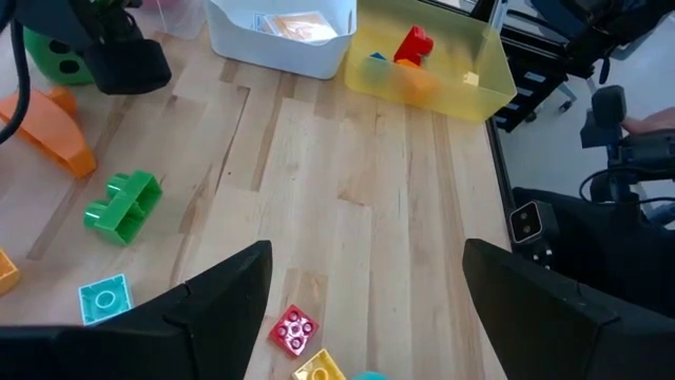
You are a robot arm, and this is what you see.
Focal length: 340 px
For the orange block near [50, 130] versus the small blue square plastic block near [107, 301] in the camera frame, the vertical direction is up.
From the camera's view, relative to the orange block near [50, 130], the red block near [293, 330] is on the right.
In the camera's frame, moving the small blue square plastic block near [107, 301] to where the red block near [293, 330] is takes 5.7 inches to the right, 1.3 inches down and 1.1 inches forward.
